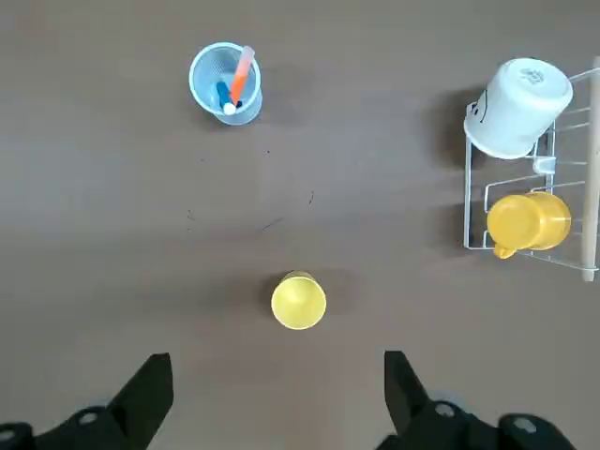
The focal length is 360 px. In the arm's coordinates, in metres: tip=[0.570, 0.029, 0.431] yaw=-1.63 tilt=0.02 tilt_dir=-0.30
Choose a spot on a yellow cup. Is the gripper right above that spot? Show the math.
Yellow cup: at (299, 300)
Spot straight below the gripper: (295, 235)
Offset right in the picture ≈ 0.005 m
Offset up in the picture ≈ -0.090 m
Picture right, in the arm's axes = (cos(yaw), sin(yaw)) = (cos(-1.63), sin(-1.63)) = (-0.059, -0.998)
Picture up, in the arm's axes = (-sin(yaw), cos(yaw)) = (0.998, -0.059)
Move = offset right * picture right + offset up * picture up = 0.005 * (-0.059, -0.998) + (-0.090) * (0.998, -0.059) = (-0.090, 0.000) m
New position = tip + move = (0.570, 0.029) + (-0.090, 0.000) = (0.480, 0.029) m
Length of the move = sqrt((-0.090)^2 + 0.000^2) = 0.090 m
Lined up (within 0.02 m)? 0.090 >= 0.02, so no
